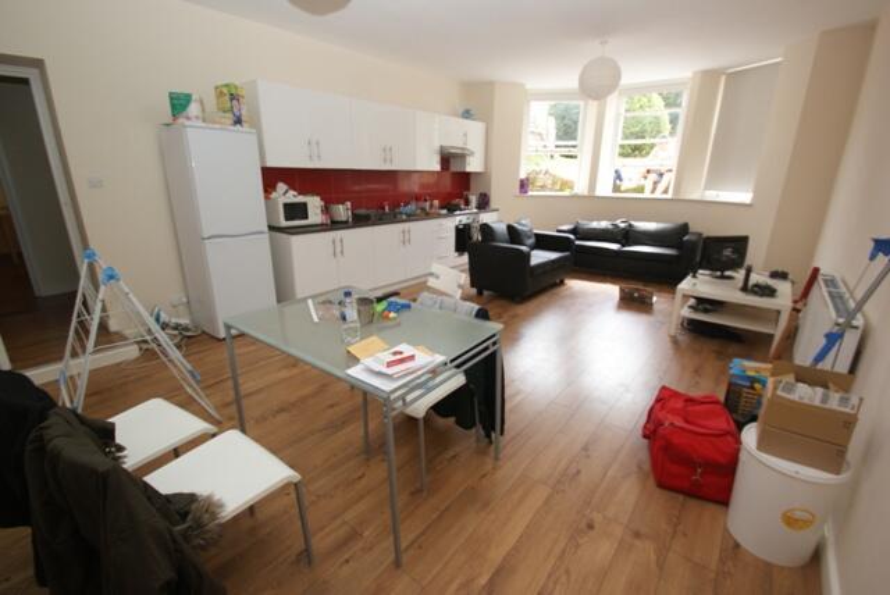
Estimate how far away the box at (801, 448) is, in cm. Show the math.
Opposite edges: (756, 436), (845, 462)
Real span ≈ 37.7 cm
Span in the image = √((845 - 756)² + (462 - 436)²) = 93 px
Focal length ≈ 370 px
Depth = focal length × real span / span in the image = 370 × 37.7 / 93 = 150.0 cm
